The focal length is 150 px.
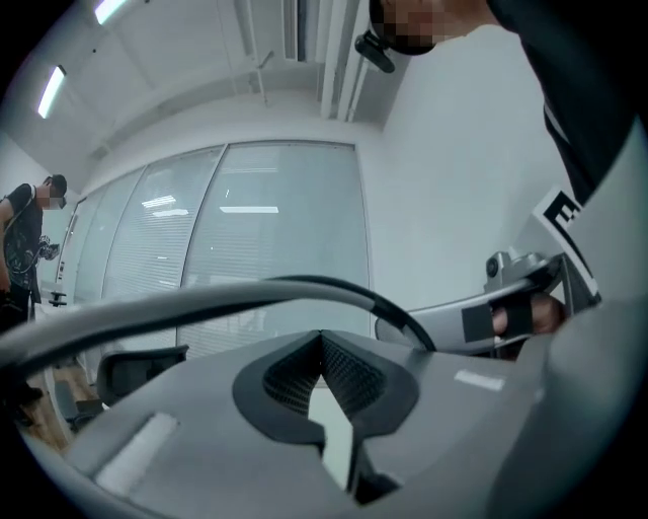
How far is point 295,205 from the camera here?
876mm

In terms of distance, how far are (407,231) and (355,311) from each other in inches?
21.66

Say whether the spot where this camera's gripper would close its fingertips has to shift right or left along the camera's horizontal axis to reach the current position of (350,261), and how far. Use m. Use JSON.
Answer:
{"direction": "right", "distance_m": 0.149}

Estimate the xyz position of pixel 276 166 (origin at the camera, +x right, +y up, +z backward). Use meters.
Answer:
(-0.312, 0.633, -0.949)

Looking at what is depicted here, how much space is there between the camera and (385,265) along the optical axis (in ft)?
2.662

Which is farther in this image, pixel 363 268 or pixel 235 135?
pixel 235 135

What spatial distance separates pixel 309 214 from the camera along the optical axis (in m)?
0.869

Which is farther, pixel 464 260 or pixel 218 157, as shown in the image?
pixel 218 157

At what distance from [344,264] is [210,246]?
2.541 ft

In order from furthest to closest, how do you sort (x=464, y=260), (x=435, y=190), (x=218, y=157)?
(x=218, y=157) → (x=435, y=190) → (x=464, y=260)

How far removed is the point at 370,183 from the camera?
0.959m

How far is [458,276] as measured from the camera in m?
0.461

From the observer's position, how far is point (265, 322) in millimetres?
697

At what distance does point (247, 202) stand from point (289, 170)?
0.353m

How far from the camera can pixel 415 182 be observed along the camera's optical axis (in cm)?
73.4

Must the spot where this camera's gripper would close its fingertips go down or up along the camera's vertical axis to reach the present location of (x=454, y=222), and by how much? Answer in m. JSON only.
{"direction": "up", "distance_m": 0.195}

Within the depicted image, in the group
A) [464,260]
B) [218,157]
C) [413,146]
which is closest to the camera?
[464,260]

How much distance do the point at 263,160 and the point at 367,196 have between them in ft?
2.545

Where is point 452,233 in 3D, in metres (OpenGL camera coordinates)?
(0.524, 0.097, -0.502)

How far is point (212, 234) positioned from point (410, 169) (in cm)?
124.9

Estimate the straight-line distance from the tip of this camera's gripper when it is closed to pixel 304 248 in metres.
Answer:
0.716

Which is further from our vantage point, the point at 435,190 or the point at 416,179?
the point at 416,179

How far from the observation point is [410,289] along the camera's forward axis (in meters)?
0.767

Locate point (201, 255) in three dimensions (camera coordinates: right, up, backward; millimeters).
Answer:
(-690, 10, -749)

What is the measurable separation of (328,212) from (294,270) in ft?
1.295

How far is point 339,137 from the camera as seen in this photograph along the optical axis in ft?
3.512

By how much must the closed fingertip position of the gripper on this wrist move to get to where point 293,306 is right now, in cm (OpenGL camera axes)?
(-15.0, -18.9, -61.9)
